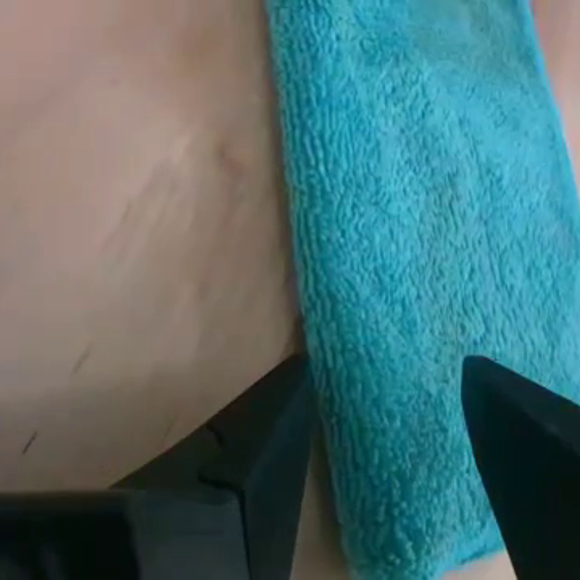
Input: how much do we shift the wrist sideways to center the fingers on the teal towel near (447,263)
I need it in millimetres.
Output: Maybe 15 mm to the right.
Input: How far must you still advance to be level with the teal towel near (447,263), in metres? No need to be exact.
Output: Close to 0.04 m.
